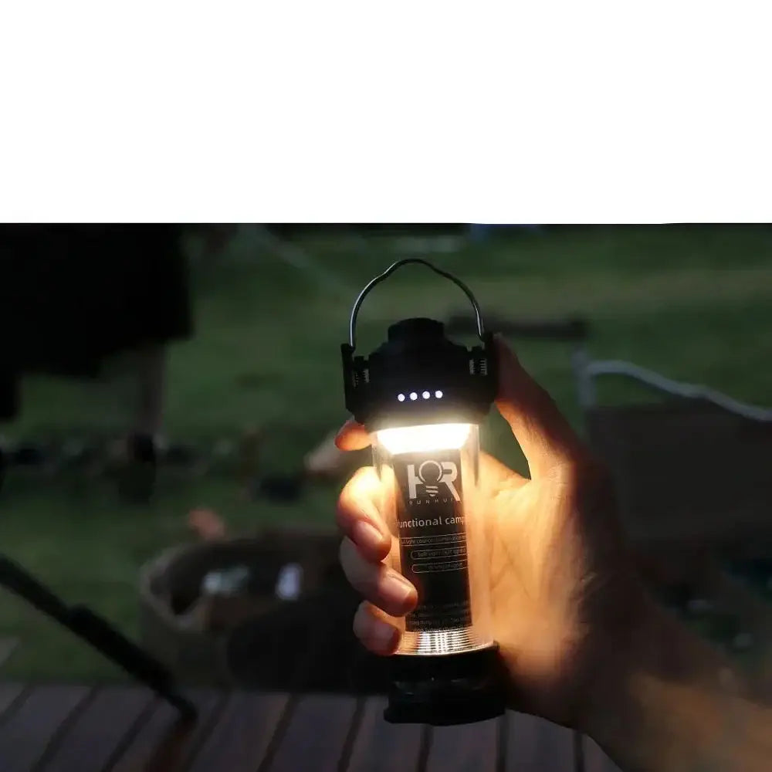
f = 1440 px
what depth is the camping lantern at (434, 506) at
Use a full sentence. Answer: The range from the camera to the camping lantern at (434, 506) is 0.450 metres.
I want to know how far the metal wire handle is from the camera. Use a full sentence. Answer: In this image, the depth of the metal wire handle is roughly 0.494 metres.
please estimate depth for the transparent lantern body
Use a full sentence. Answer: As far as I can tell, the transparent lantern body is 0.450 metres from the camera.
How far do you reckon the camping lantern at (434, 506) is from the spot at (545, 658)? Use a full sentence. Answer: A straight line from the camping lantern at (434, 506) to the spot at (545, 658) would be 0.069 metres long.
need distance the black lantern top cap at (419, 370) to the transparent lantern body at (437, 534)
Use a full sentence. Answer: Between the black lantern top cap at (419, 370) and the transparent lantern body at (437, 534), the distance is 0.052 metres.
Would you say the black lantern top cap lies more than 0.2 metres from where the camera is? (Y/N) Answer: Y
